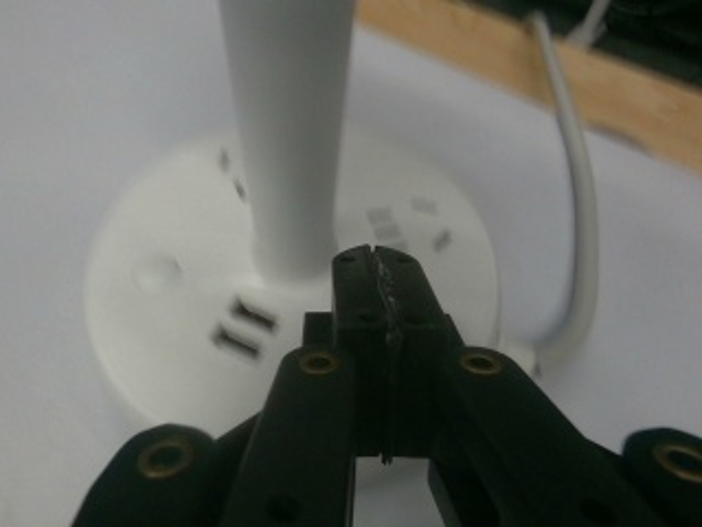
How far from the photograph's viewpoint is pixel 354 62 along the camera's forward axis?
0.24 m

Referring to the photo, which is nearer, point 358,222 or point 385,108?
point 358,222

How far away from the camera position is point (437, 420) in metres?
0.08

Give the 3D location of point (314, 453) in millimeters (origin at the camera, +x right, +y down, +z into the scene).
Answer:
(-4, 22, 55)

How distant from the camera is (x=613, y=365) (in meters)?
0.16

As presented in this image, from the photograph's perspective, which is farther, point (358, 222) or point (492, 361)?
point (358, 222)

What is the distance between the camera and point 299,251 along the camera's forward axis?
0.12 m

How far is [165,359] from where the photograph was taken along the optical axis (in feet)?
0.37

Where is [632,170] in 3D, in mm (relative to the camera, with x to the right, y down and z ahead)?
(118, -39, 207)

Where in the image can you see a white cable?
(586, 211)

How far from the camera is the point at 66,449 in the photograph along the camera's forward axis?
12.6cm

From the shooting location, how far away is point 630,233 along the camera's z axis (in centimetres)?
18.7

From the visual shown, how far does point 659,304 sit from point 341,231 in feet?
0.38

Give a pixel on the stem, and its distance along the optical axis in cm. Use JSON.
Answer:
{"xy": [292, 121], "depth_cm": 8.7}

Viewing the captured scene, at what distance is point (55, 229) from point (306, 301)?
10.7 centimetres

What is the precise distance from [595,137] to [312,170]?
0.552 ft

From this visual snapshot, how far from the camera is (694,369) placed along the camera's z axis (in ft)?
0.52

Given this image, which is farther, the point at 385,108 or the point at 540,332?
the point at 385,108

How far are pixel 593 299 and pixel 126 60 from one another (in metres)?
0.23
